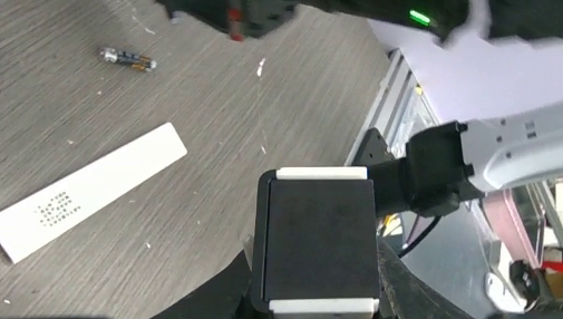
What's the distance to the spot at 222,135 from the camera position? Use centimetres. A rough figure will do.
43 cm
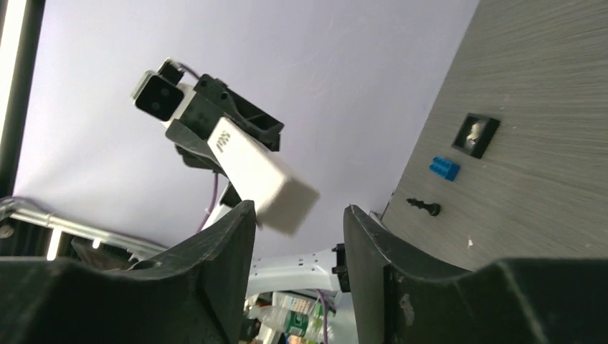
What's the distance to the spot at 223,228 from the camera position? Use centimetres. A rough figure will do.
10 cm
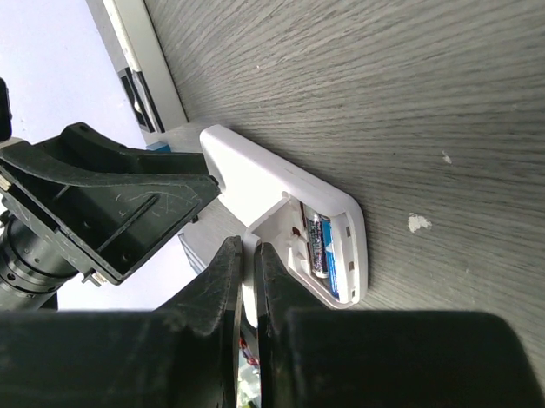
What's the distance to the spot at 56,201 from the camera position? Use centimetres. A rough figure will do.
21 cm
